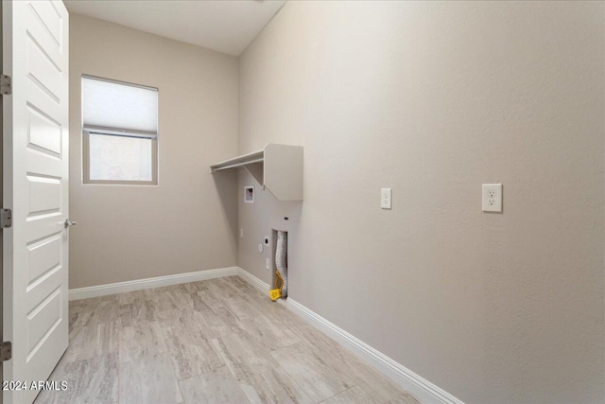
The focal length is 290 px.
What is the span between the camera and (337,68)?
2.02m

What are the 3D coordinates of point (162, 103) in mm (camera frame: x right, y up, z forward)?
(-1574, 1102, 3215)

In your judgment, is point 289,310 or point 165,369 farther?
point 289,310

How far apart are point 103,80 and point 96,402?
9.52 ft

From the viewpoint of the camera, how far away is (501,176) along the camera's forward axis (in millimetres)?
1158

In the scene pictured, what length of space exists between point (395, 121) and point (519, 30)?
2.06 ft

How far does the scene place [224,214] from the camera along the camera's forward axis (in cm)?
364

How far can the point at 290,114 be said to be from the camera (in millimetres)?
2541

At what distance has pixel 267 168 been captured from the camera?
2.21 meters

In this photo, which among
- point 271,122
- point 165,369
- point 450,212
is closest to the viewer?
point 450,212

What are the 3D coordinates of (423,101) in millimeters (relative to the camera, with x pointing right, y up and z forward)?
(615, 507, 1451)

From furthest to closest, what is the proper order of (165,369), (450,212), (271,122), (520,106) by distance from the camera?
1. (271,122)
2. (165,369)
3. (450,212)
4. (520,106)

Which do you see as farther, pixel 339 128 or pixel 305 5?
pixel 305 5

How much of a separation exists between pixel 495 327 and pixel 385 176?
34.9 inches

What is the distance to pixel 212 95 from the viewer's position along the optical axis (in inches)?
138

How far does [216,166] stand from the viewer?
11.1 ft

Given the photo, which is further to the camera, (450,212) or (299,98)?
(299,98)

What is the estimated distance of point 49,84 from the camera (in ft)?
5.30

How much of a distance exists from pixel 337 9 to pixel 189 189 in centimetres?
242

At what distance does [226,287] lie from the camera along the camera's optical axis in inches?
127

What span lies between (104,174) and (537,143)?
3549 millimetres

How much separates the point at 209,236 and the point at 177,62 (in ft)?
6.72

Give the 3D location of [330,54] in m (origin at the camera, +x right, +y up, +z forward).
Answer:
(0.20, 1.07, 2.07)
